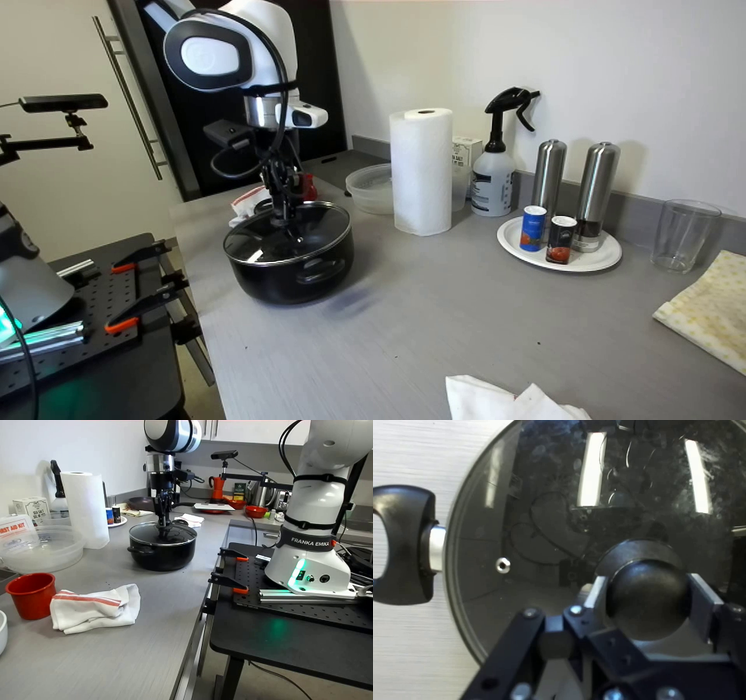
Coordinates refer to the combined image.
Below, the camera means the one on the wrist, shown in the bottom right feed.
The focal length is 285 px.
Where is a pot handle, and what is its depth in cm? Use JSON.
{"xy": [405, 544], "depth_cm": 19.4}
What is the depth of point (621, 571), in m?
0.155
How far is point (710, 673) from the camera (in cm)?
9.1
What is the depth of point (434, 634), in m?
0.329
